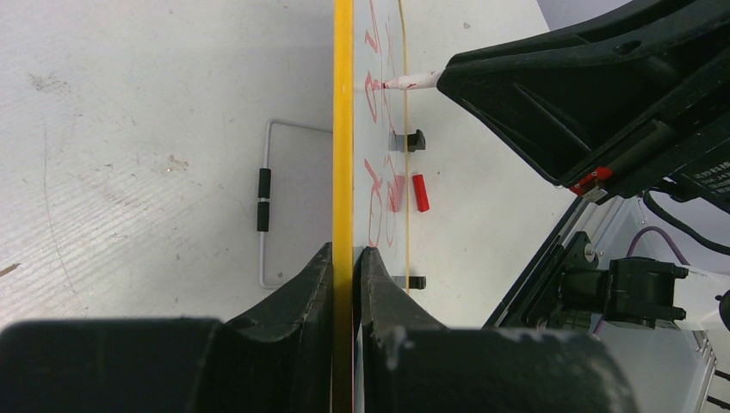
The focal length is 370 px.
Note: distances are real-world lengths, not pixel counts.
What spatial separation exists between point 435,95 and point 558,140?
0.952ft

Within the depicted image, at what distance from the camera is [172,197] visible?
11.59 inches

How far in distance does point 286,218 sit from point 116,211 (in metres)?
0.132

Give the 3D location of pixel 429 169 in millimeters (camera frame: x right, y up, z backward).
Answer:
(79, 49, -438)

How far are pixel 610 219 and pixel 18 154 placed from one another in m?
0.778

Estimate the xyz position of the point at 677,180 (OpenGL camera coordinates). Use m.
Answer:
(0.150, 0.015, -0.176)

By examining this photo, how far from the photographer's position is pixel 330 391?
102 millimetres

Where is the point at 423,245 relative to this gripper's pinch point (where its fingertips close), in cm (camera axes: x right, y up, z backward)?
(7.5, -2.2, -27.7)

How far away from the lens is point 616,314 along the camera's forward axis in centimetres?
44.8

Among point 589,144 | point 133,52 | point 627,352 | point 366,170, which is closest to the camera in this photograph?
point 366,170

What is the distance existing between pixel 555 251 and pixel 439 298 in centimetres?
23.2

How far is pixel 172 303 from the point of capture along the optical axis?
11.38 inches

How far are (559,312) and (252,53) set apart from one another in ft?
1.699

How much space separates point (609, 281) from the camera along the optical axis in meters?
0.472

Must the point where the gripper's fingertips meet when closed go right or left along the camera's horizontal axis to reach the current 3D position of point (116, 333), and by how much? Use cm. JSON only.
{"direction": "left", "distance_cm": 1.7}

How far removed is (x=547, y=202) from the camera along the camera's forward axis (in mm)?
556

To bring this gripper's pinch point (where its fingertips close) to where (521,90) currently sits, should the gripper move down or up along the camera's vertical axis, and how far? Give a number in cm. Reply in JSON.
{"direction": "up", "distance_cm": 7.4}

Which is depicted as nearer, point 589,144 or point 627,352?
point 589,144

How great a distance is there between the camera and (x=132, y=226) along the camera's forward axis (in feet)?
0.914

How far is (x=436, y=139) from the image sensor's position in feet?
1.465

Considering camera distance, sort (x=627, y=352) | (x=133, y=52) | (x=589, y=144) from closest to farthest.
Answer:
(x=589, y=144) < (x=133, y=52) < (x=627, y=352)

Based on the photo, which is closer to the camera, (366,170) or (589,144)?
(366,170)

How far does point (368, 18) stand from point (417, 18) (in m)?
0.334

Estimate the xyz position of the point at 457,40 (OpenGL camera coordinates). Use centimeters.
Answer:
(12.2, 22.1, -47.9)

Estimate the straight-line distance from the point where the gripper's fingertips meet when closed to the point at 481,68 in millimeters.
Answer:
109

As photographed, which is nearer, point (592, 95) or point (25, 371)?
point (25, 371)

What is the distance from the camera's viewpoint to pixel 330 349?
0.300 ft
